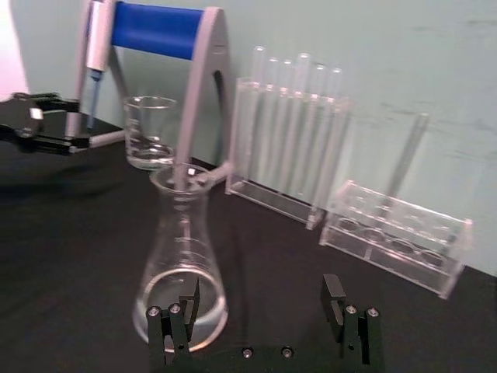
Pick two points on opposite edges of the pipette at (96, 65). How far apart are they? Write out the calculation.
Actual span ≈ 3.0 cm
Edge pixels: (86, 64), (105, 66)
Span in the image = √((105 − 86)² + (66 − 64)²) = 19 px
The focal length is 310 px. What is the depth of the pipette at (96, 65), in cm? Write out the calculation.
Distance from the camera = focal length × actual span / span in the image = 310 × 3.0 / 19 = 48.9 cm
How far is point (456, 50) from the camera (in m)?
0.344
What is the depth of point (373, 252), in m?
0.404
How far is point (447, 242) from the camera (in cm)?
40.8
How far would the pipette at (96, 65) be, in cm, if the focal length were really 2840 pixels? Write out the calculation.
Distance from the camera = focal length × actual span / span in the image = 2840 × 3.0 / 19 = 448.4 cm
